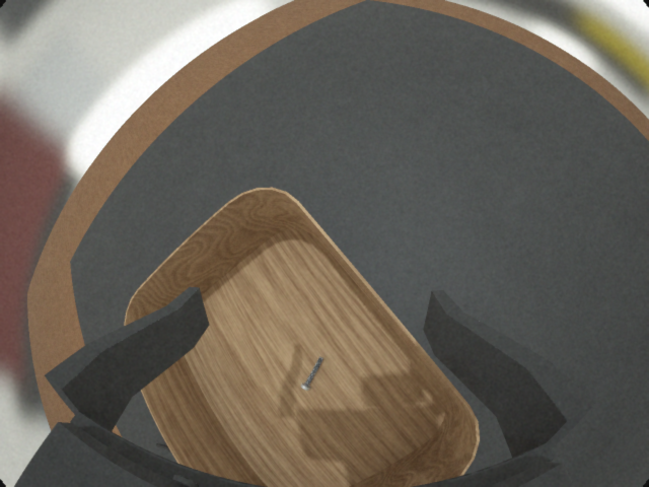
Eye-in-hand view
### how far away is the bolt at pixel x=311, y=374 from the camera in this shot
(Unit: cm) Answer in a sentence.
That's 21.3 centimetres.

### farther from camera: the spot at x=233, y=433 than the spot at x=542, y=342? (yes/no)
Yes.

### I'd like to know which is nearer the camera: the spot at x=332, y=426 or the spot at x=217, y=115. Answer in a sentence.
The spot at x=332, y=426 is closer to the camera.

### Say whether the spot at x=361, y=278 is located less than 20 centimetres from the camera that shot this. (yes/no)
Yes.

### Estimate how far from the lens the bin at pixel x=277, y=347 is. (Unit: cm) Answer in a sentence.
I'd estimate 23.5 centimetres.

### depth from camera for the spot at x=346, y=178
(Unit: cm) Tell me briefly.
Somewhere near 29.0 centimetres.

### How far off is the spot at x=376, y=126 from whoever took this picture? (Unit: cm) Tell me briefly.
31.0 centimetres, roughly.

